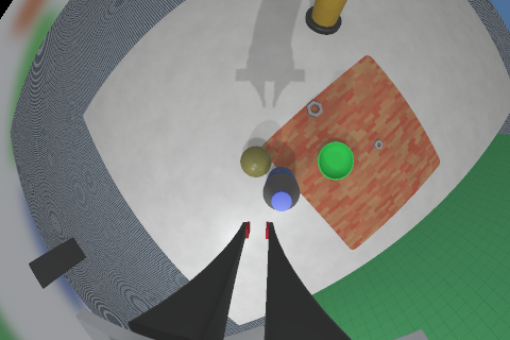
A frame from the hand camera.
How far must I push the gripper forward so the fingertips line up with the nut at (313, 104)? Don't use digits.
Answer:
twenty-nine centimetres
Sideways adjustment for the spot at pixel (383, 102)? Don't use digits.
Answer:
twenty-eight centimetres to the right
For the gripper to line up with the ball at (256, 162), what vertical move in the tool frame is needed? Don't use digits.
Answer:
three centimetres up
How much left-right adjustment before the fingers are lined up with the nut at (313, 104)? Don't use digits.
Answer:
ten centimetres to the right
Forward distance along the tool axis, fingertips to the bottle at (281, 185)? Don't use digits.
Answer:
sixteen centimetres
